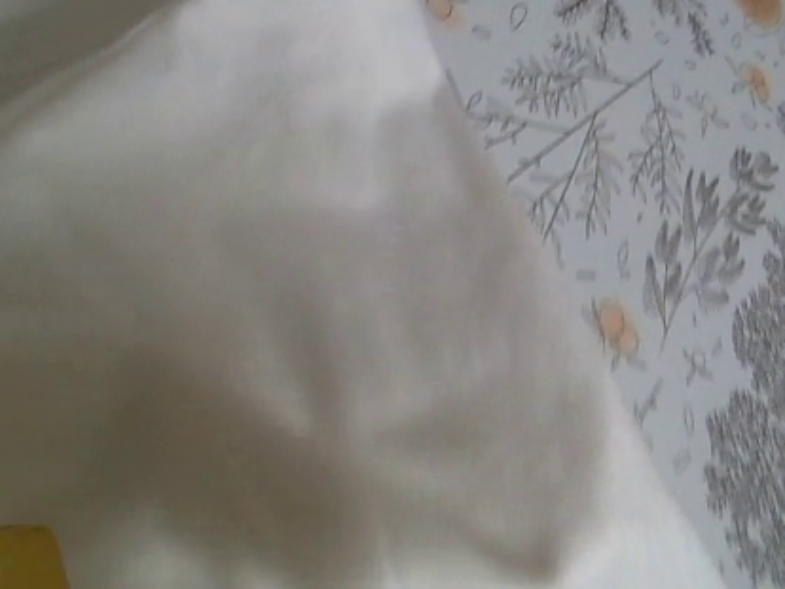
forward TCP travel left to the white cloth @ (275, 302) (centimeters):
5
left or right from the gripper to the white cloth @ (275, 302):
left
